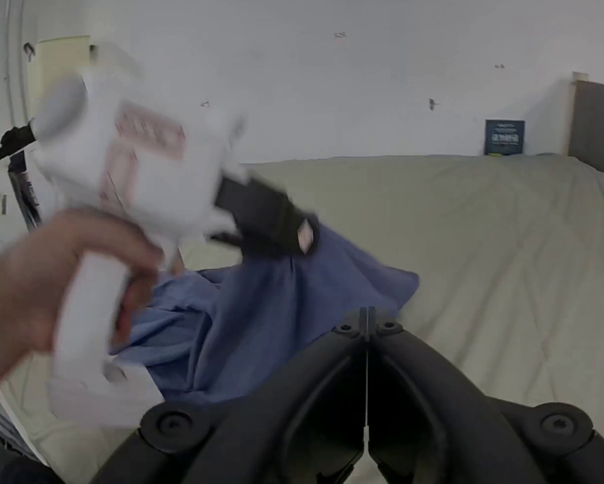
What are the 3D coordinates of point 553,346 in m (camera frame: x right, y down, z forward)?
(0.307, 0.156, 0.246)

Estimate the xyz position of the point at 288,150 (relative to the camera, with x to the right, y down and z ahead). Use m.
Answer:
(-0.065, -0.387, 1.156)

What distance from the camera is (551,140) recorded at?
2.517ft

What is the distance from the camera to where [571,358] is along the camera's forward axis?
0.221 meters

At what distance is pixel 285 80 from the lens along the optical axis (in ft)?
3.266

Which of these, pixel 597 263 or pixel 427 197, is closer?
pixel 597 263

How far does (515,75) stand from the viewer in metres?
0.696

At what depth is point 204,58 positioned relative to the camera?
1038 millimetres

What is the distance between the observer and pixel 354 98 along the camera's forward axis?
0.957m

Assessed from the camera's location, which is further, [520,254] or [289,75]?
[289,75]

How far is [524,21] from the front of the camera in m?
0.559

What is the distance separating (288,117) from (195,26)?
0.637m

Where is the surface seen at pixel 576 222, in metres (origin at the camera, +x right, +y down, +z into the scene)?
(0.570, -0.013, 0.391)

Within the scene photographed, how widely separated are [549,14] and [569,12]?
0.108 metres

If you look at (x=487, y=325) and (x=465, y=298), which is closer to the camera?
(x=487, y=325)

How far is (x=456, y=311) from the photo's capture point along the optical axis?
0.348m

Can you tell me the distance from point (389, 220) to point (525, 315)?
0.345 metres

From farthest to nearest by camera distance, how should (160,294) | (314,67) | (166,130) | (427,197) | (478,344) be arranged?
1. (314,67)
2. (427,197)
3. (160,294)
4. (478,344)
5. (166,130)

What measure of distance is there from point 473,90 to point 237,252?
0.982 metres

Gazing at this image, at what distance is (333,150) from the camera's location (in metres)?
1.100

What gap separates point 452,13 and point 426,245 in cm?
88.4

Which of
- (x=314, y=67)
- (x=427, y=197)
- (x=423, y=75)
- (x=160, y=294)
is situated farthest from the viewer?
(x=314, y=67)

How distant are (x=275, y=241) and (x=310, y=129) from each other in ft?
3.198
